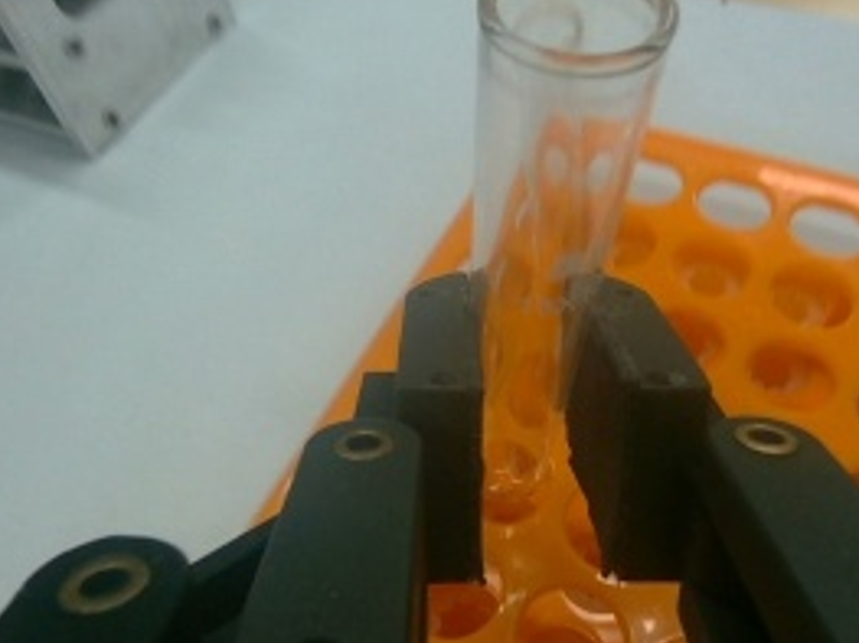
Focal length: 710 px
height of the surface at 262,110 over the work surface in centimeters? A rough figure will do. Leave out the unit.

0

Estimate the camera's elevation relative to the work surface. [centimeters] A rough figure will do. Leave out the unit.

17

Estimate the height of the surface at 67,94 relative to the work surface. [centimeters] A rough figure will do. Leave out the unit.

3

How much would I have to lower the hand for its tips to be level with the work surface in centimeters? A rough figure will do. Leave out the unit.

8

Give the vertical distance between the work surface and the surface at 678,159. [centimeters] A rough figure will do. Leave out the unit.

5

